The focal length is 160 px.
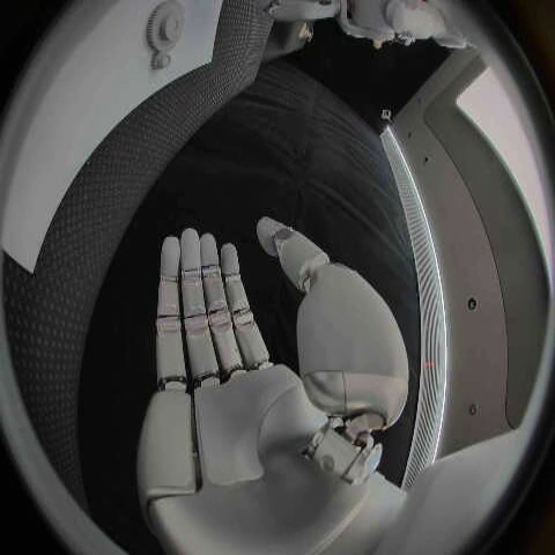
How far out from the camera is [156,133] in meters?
0.172

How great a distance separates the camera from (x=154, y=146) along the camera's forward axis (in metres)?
0.182

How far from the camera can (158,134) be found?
0.585 feet

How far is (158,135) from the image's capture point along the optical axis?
7.10 inches

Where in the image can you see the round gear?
[167, 21]

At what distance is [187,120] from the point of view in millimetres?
240

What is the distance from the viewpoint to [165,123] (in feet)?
0.592

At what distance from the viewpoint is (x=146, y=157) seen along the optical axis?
17.5cm

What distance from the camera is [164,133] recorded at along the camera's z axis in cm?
19.1

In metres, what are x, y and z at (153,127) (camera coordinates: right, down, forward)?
(-0.187, -0.187, 0.157)
